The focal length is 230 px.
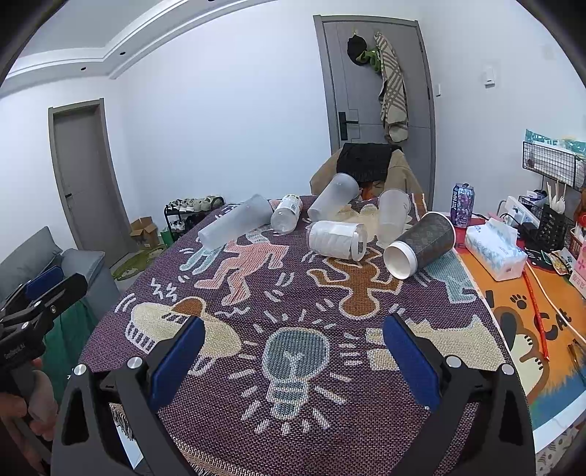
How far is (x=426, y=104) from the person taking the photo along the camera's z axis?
1.284 meters

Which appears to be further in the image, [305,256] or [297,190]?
[297,190]

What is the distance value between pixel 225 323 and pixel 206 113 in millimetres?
2019

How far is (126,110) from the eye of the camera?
5.422 feet

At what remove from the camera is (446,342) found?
214 mm

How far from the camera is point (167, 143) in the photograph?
6.028 ft

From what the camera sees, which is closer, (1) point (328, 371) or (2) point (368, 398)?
(2) point (368, 398)

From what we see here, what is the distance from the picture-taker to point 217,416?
0.587 ft

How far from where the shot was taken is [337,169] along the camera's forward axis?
1.095 metres

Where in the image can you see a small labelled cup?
[286, 218]

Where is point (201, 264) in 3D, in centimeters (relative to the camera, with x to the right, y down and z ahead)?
(-19.7, 2.9, 46.1)

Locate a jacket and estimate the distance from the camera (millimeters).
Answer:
(366, 164), 989 millimeters

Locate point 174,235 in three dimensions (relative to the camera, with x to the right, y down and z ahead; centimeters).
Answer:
(-124.9, -16.5, 216.0)

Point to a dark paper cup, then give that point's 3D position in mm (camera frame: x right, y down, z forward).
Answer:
(421, 243), at (205, -11, 316)

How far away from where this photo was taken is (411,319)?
0.863 feet

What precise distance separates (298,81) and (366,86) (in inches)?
20.99

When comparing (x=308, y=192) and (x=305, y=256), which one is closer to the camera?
(x=305, y=256)

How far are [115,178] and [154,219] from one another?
80.4cm

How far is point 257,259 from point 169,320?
214 millimetres

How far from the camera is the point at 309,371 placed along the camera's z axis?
224 mm

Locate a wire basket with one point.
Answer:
(549,163)

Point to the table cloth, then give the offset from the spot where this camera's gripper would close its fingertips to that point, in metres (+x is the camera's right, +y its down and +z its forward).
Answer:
[293,311], offset (0.000, 0.050, 0.185)

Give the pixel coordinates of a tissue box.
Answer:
(494, 250)
